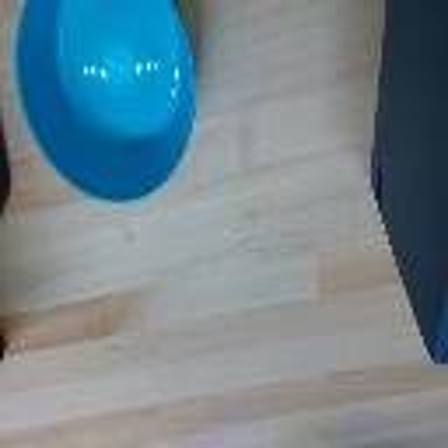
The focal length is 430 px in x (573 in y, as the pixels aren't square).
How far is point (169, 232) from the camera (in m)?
0.38
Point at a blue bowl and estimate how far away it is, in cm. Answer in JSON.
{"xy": [106, 89], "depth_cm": 32.9}
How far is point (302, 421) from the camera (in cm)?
45.6
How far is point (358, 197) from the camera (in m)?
0.36
